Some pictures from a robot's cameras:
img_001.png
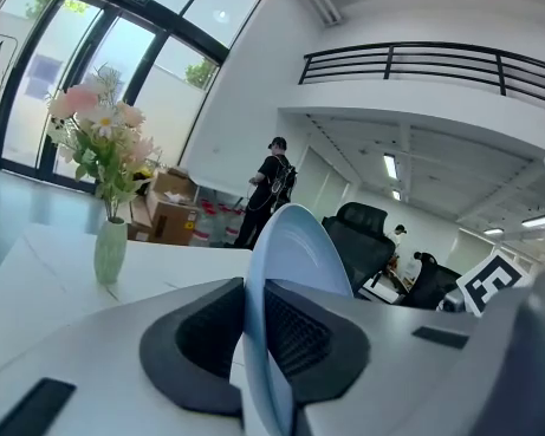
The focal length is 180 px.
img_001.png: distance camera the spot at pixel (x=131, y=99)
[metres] 1.52
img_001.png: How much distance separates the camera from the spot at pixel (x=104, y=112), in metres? 0.12
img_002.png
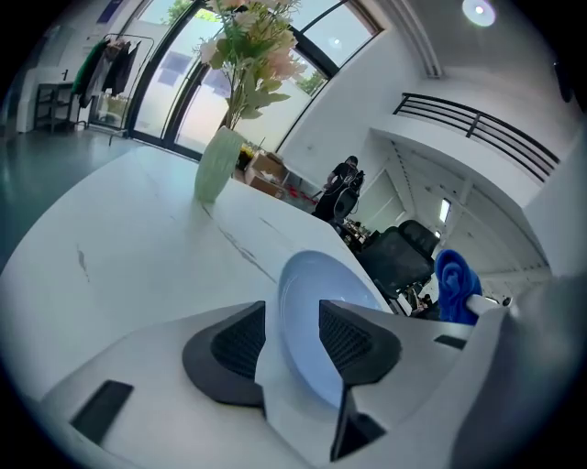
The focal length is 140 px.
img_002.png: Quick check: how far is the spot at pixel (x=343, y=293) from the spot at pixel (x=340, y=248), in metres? 0.24
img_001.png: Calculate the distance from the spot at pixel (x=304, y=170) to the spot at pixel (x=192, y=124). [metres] 2.73
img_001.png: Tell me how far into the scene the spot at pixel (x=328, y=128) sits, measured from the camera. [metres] 3.46
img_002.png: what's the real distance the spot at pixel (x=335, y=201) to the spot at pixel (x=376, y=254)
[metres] 1.12
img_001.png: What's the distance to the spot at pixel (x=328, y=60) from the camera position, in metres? 2.40
